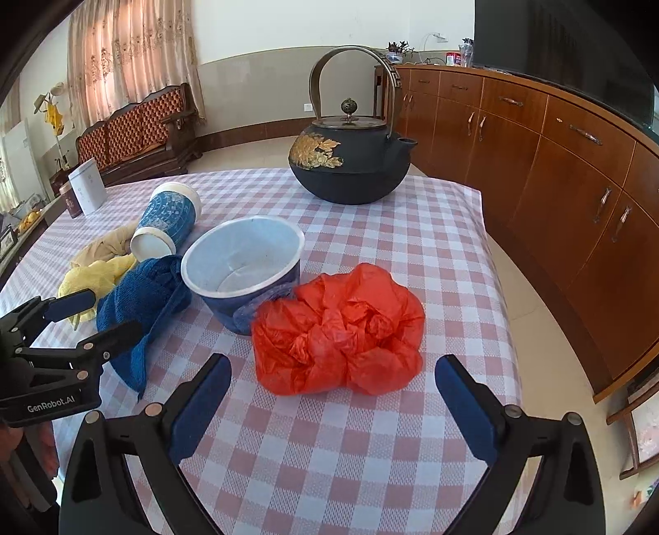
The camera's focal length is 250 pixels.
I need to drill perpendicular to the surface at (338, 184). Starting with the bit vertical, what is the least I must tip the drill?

67 degrees

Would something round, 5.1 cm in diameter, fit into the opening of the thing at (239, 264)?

yep

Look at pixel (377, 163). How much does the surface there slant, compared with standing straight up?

20 degrees

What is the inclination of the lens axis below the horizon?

43 degrees

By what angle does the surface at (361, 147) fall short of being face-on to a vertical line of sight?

48 degrees

